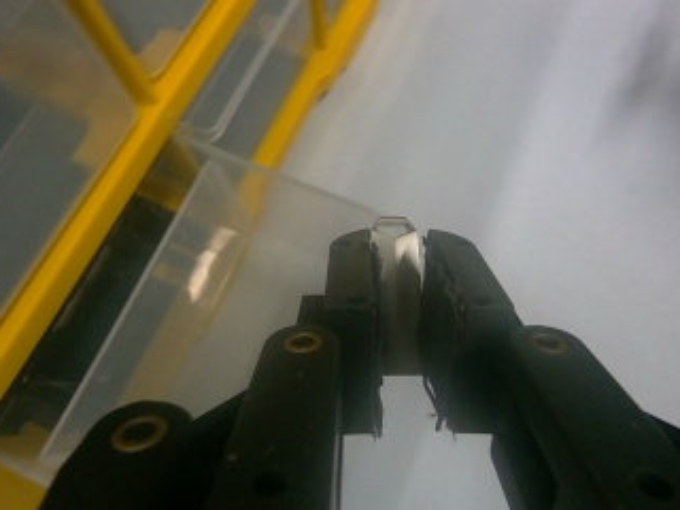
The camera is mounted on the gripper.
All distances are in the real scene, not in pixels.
Query: How much is the distance from the spot at pixel (379,147) to the spot at pixel (530,396)? Use a full sentence.
Result: The distance of the spot at pixel (379,147) from the spot at pixel (530,396) is about 23.6cm.
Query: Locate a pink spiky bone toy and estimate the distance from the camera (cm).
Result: This photo doesn't show any pink spiky bone toy.
Query: Which one is closer to the lens, the spot at pixel (370,472) or the spot at pixel (593,126), in this image? Use a full sentence.
Result: For the spot at pixel (370,472) versus the spot at pixel (593,126), closer to the camera is the spot at pixel (370,472).
Query: Locate any drawer and estimate the distance from the camera (cm).
Result: (224,264), 23.3cm
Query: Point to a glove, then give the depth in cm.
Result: The camera can't see the glove from here.
